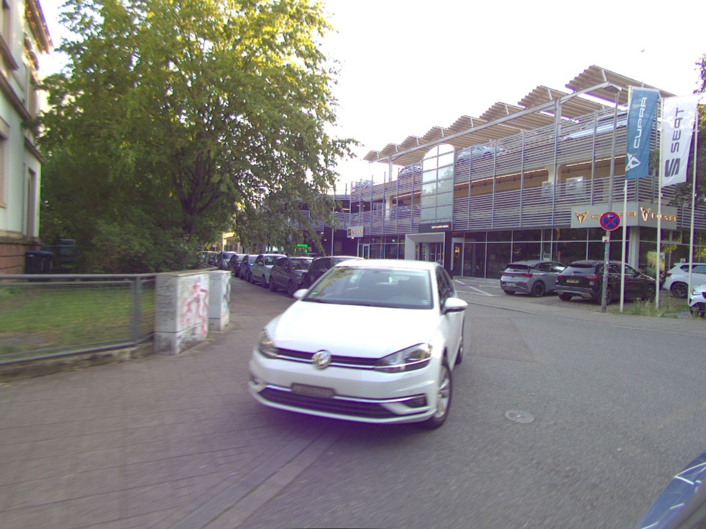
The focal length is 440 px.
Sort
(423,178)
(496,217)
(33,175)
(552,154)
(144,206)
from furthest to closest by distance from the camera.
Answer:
(423,178) → (496,217) → (552,154) → (33,175) → (144,206)

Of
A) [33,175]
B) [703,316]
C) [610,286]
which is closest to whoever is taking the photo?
[703,316]

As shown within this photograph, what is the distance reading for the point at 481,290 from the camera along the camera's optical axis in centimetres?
2115

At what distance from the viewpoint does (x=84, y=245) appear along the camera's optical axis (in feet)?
51.0

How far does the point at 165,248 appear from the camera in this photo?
14264 mm

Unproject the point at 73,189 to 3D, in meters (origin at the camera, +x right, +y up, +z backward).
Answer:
(-10.00, 2.58, -15.30)

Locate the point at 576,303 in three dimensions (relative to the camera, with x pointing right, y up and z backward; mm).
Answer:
(8103, -1346, -16216)

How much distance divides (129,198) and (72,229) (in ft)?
8.32

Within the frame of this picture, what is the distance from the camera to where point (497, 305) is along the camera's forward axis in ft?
50.5

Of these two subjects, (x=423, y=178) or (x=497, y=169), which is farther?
(x=423, y=178)

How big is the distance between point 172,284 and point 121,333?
3.25 ft

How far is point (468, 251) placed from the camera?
30.8 metres

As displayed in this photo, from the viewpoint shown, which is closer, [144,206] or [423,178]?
[144,206]

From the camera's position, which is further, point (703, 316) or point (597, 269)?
point (597, 269)

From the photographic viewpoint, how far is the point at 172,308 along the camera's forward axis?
597cm

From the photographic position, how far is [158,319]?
596 cm

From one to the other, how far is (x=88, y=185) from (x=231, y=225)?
24.6 feet

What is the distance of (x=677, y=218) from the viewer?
21.1m

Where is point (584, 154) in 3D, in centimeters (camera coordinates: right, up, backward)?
(1212, 553, -2338)

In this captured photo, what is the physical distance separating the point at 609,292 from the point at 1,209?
19.2 m

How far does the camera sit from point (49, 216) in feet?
66.9

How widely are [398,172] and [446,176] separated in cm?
633

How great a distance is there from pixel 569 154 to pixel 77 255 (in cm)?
2358
